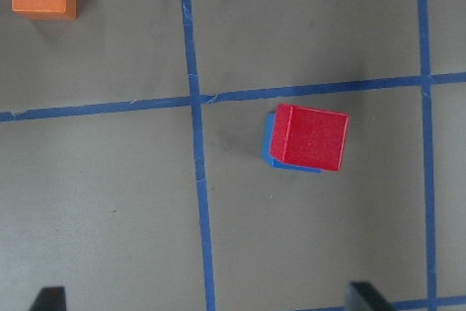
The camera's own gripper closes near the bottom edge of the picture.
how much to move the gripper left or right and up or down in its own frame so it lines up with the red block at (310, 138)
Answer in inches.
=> right: 4.1 inches and up: 1.2 inches
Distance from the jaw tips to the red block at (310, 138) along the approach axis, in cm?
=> 22.4 centimetres
